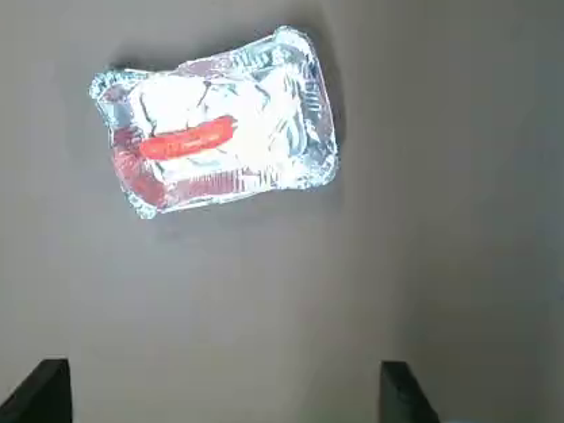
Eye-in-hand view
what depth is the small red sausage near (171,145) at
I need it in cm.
Roughly 55.6 cm
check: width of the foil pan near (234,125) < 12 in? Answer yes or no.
Yes
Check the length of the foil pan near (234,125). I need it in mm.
Roughly 226 mm
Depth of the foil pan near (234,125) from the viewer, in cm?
Roughly 55.2 cm
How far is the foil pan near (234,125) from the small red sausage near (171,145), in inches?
Roughly 2.8 in
